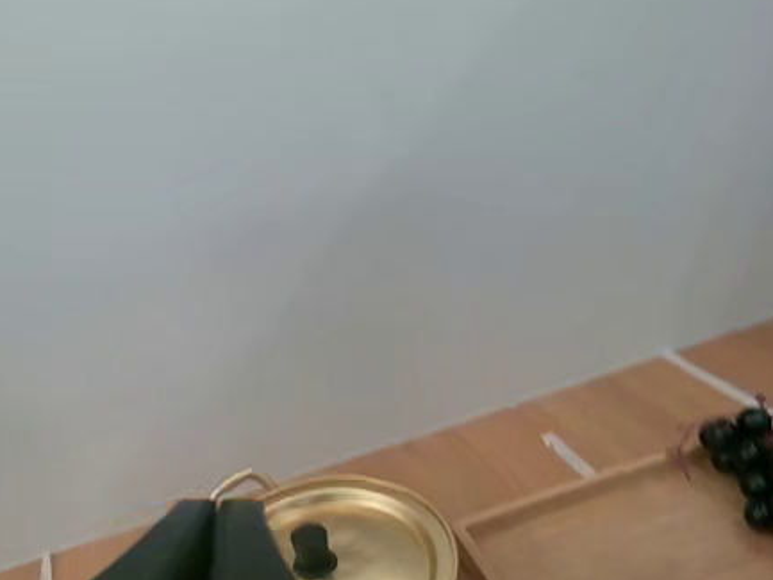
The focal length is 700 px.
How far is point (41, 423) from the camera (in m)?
0.562
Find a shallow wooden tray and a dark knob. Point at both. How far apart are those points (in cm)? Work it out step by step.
Shallow wooden tray: at (631, 577), depth ≈ 44.5 cm
Dark knob: at (313, 563), depth ≈ 41.1 cm
Offset across the image ≈ 20.7 cm
Depth offset = 44.5 - 41.1 = 3.4 cm
Distance = sqrt(offset across the image^2 + depth offset^2) = sqrt(20.7^2 + 3.4^2) = 21.0 cm
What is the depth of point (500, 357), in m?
0.637
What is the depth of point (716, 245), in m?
0.640
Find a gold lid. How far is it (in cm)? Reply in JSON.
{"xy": [384, 571], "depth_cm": 41.1}
